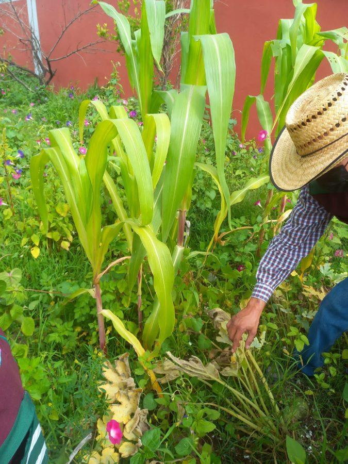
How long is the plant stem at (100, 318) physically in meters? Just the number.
0.22
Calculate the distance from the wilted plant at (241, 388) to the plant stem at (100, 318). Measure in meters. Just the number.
0.48
